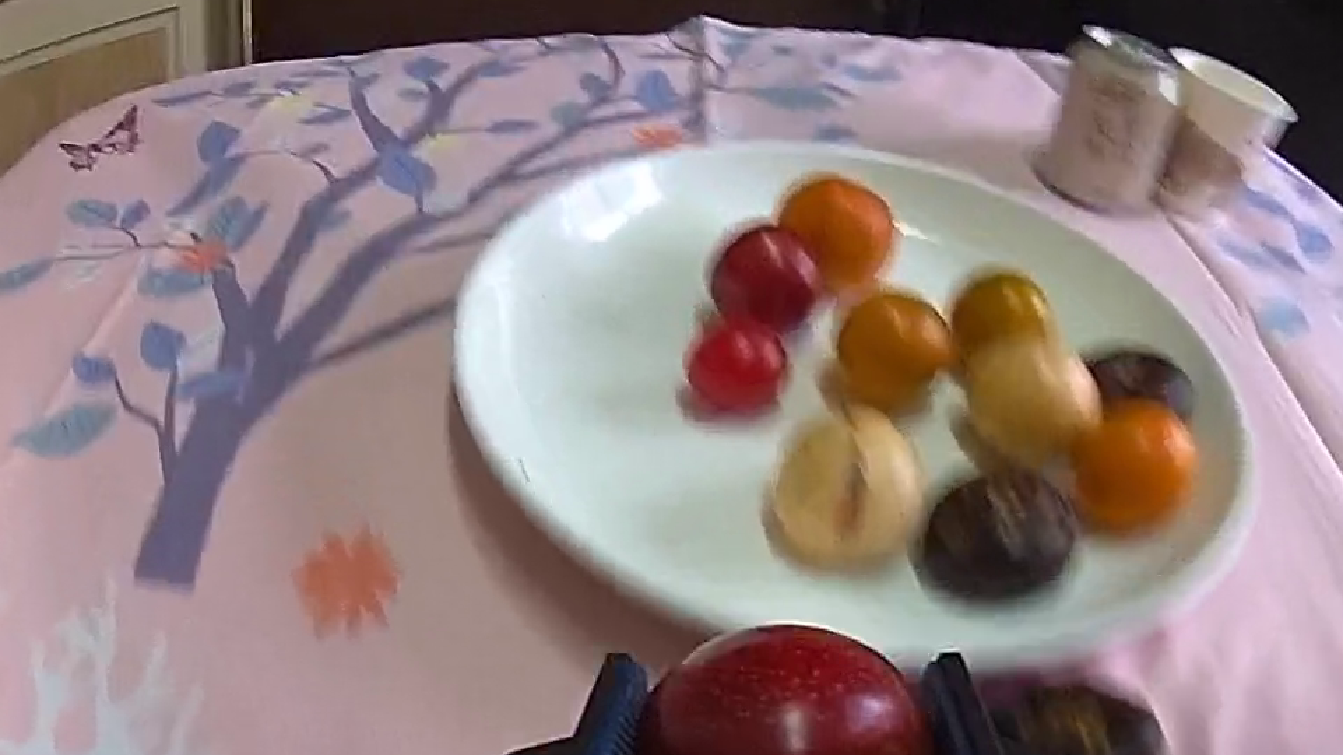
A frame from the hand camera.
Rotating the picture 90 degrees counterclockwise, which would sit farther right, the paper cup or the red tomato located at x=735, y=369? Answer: the red tomato
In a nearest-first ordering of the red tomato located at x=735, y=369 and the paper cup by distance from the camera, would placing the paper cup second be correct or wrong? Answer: correct
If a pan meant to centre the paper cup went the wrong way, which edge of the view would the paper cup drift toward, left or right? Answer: right
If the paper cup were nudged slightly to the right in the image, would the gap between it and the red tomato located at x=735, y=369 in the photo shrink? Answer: no
